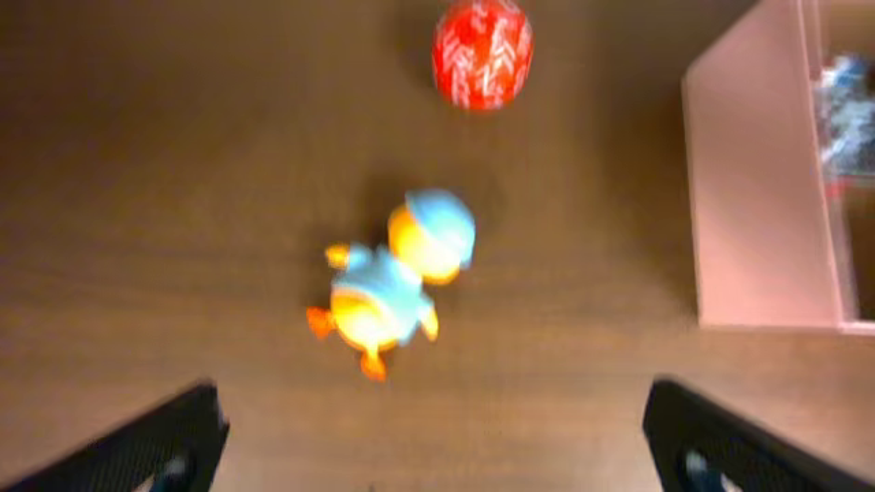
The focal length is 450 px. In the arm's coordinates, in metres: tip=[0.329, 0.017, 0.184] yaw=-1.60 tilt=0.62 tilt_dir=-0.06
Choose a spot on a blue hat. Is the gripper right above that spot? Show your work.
Blue hat: at (442, 213)
Going straight down, the gripper lands at: (431, 347)
Gap right in the picture ≈ 0.006 m
Gap up in the picture ≈ 0.081 m
Picture right, in the arm's axes = (cos(yaw), sin(yaw)) = (cos(-1.60), sin(-1.60)) = (-0.029, -1.000)
Picture up, in the arm's axes = (-sin(yaw), cos(yaw)) = (1.000, -0.029)
Move = gap right × picture right + gap up × picture up = 0.006 × (-0.029, -1.000) + 0.081 × (1.000, -0.029) = (0.081, -0.008) m
Goal = tip + move = (0.329, 0.017) + (0.081, -0.008) = (0.410, 0.009) m
Length of the move = √(0.081² + (-0.008)²) = 0.081 m
Lined up (within 0.02 m)? 0.081 ≥ 0.02, so no
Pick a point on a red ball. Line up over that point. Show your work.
Red ball: at (484, 47)
Going straight down, the gripper lands at: (431, 347)
Gap right in the picture ≈ 0.031 m
Gap up in the picture ≈ 0.185 m
Picture right, in the arm's axes = (cos(yaw), sin(yaw)) = (cos(-1.60), sin(-1.60)) = (-0.029, -1.000)
Picture up, in the arm's axes = (-sin(yaw), cos(yaw)) = (1.000, -0.029)
Move = gap right × picture right + gap up × picture up = 0.031 × (-0.029, -1.000) + 0.185 × (1.000, -0.029) = (0.184, -0.036) m
Goal = tip + move = (0.329, 0.017) + (0.184, -0.036) = (0.513, -0.019) m
Length of the move = √(0.184² + (-0.036)²) = 0.187 m
Already lined up (within 0.02 m)? 0.187 ≥ 0.02, so no
